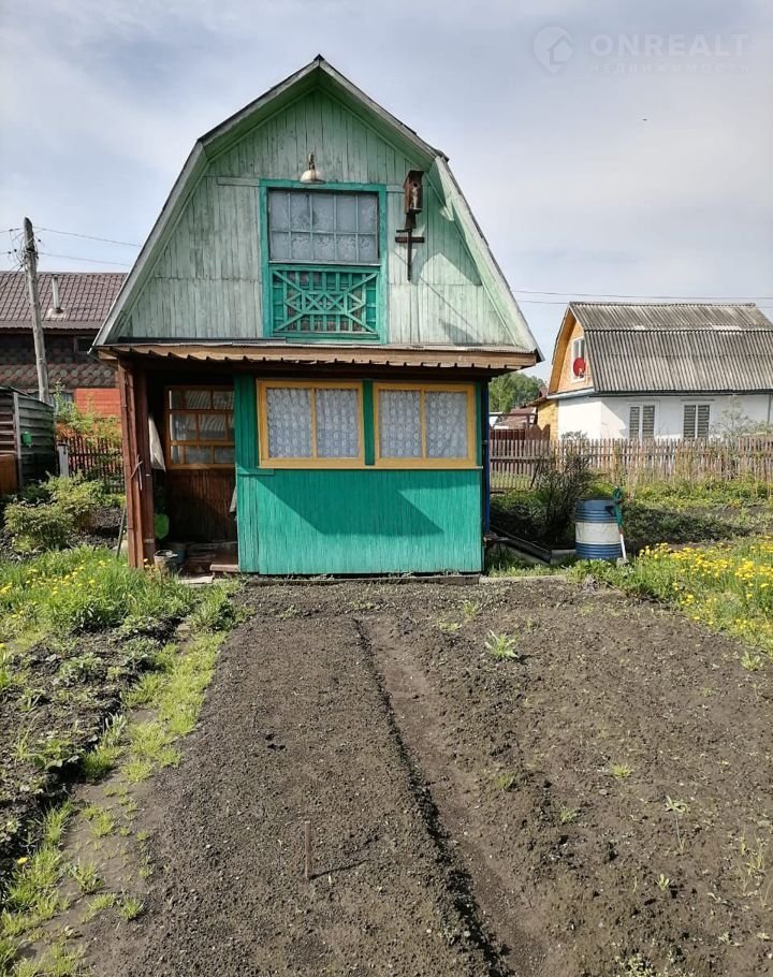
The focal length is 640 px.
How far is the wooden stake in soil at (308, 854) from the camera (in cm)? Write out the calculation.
Edges: (307, 820), (308, 880)
Physical span ~ 27.7 cm
Span in pixels = sqrt((308 - 307)**2 + (880 - 820)**2) = 60 px
Depth = focal length * physical span / span in pixels = 640 * 27.7 / 60 = 295.5 cm
